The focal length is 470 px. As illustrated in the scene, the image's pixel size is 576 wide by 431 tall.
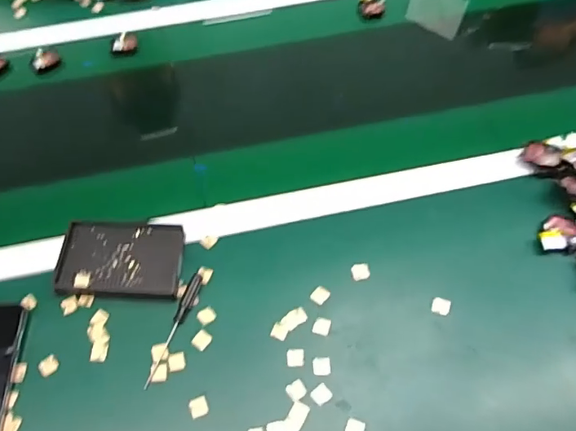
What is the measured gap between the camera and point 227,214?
578 mm

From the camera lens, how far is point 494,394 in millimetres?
476

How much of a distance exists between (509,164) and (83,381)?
56.7cm

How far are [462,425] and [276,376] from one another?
7.03 inches

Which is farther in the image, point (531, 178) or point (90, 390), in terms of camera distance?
point (531, 178)

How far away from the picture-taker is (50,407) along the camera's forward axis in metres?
0.427

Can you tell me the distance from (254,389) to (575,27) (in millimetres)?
2029

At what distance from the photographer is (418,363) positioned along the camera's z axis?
0.488 m

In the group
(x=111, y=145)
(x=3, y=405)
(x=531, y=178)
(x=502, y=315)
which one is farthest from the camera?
(x=111, y=145)

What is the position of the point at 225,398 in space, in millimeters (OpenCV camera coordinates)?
(-64, 182, 449)

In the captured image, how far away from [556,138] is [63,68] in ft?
2.377

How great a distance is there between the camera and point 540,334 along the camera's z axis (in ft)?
1.702

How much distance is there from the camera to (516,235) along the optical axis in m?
0.581

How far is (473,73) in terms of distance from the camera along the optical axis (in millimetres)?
1337

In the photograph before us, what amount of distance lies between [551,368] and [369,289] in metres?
0.187

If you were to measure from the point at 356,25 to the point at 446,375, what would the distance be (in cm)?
60.5

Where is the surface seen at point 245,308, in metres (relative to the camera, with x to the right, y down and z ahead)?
(-0.049, 0.103, 0.504)

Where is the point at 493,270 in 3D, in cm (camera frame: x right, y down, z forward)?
(22.2, 6.3, 55.5)

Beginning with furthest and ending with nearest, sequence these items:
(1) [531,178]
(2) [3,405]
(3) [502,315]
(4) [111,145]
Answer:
1. (4) [111,145]
2. (1) [531,178]
3. (3) [502,315]
4. (2) [3,405]

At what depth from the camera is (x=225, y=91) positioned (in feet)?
4.108

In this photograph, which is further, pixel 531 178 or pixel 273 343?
pixel 531 178

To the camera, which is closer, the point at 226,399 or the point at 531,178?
the point at 226,399

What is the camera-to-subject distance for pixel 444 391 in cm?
47.5
